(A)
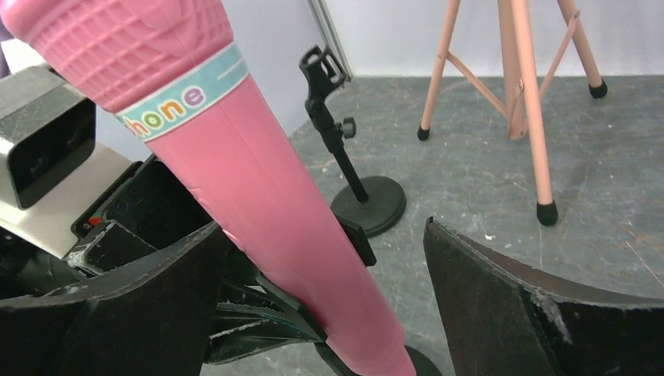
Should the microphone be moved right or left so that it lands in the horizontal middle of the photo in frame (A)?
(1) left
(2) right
(2)
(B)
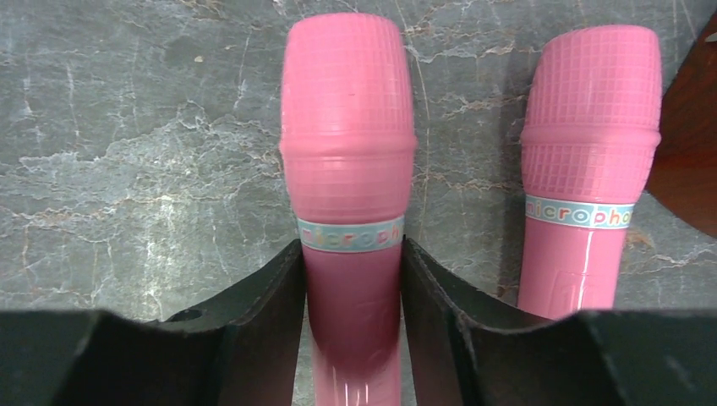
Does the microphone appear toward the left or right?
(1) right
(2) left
(1)
